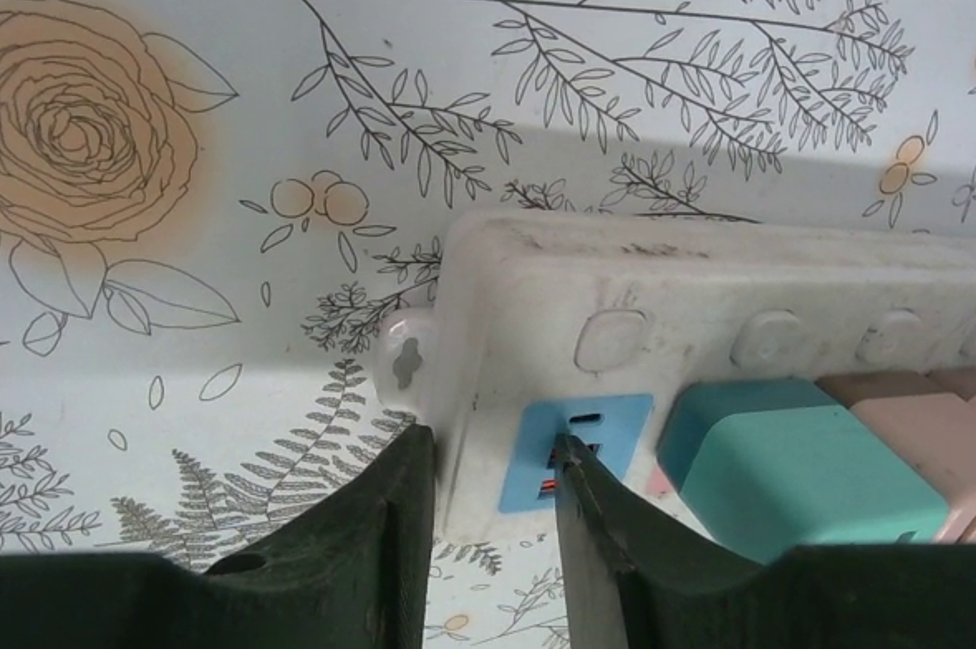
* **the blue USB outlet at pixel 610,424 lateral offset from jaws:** right by 27 millimetres
